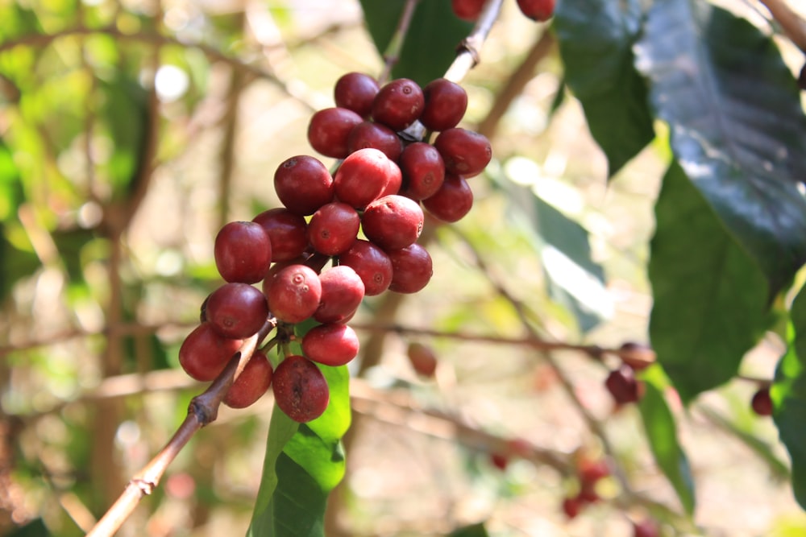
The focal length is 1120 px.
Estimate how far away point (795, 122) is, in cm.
31.9
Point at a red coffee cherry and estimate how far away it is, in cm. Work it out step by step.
Pixel: (300, 389)
Opposite edges: (286, 356), (313, 419)
Span in pixels = √((313 - 286)² + (419 - 356)²) = 69 px
Actual span ≈ 1.5 cm
Depth = focal length × actual span / span in pixels = 1120 × 1.5 / 69 = 24.3 cm
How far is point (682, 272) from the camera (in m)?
0.371
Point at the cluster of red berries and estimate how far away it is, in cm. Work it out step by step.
Pixel: (336, 237)
Opposite edges: (225, 403), (450, 82)
Span in pixels = √((450 - 225)² + (403 - 82)²) = 392 px
Actual span ≈ 8.8 cm
Depth = focal length × actual span / span in pixels = 1120 × 8.8 / 392 = 25.1 cm
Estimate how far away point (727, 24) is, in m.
0.341
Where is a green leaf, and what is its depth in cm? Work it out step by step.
Pixel: (700, 291)
Opposite edges: (679, 167), (715, 386)
Span in pixels = √((715 - 679)² + (386 - 167)²) = 222 px
Actual span ≈ 7.4 cm
Depth = focal length × actual span / span in pixels = 1120 × 7.4 / 222 = 37.3 cm
